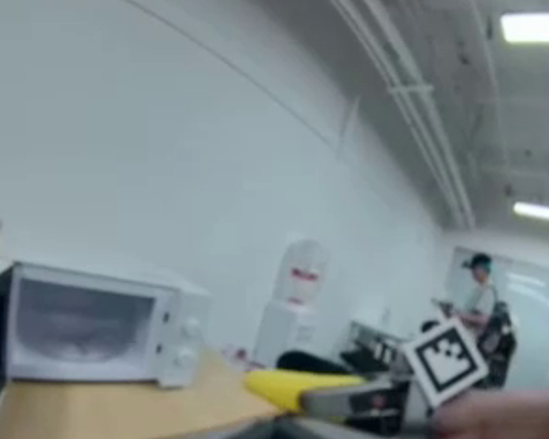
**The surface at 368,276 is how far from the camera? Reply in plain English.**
The distance from the camera to the surface at 368,276 is 9.8 ft.

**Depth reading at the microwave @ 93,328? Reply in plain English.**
The distance between the lens and the microwave @ 93,328 is 2.2 ft.

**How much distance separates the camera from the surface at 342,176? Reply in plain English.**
In this image, the depth of the surface at 342,176 is roughly 8.1 ft.

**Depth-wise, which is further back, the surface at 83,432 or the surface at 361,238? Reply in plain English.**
Looking at the surface at 83,432 and the surface at 361,238, the one further back is the surface at 361,238.

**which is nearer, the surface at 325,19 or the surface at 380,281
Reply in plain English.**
The nearer to the camera, of the surface at 325,19 and the surface at 380,281, is the surface at 325,19.

